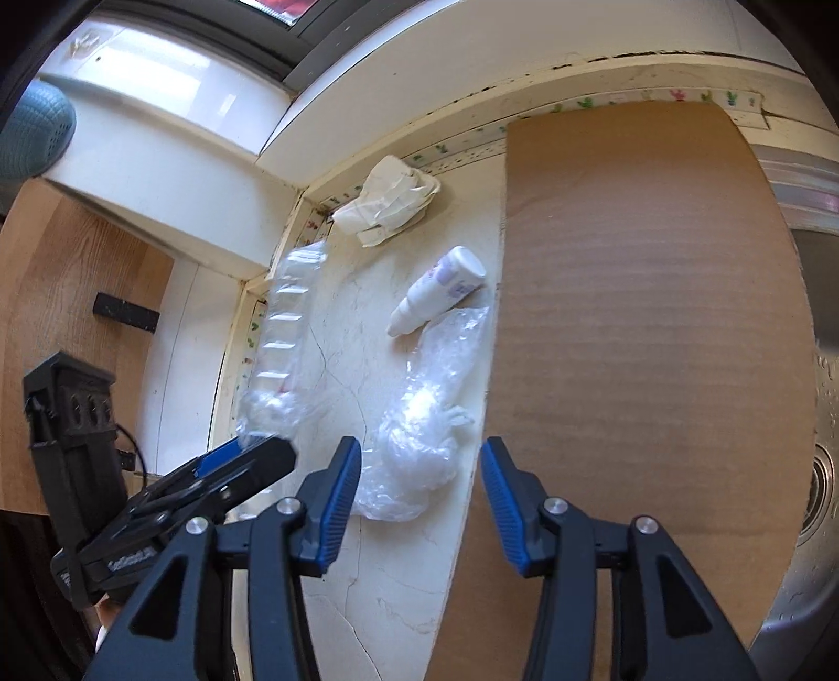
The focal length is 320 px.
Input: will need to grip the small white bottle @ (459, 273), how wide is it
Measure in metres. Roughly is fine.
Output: For the small white bottle @ (459, 273), the width is 0.02 meters.
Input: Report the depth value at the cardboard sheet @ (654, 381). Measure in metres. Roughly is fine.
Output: The distance between the camera and the cardboard sheet @ (654, 381) comes out to 0.10 meters.
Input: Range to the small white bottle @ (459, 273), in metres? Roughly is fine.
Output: The image puts the small white bottle @ (459, 273) at a depth of 0.16 meters.
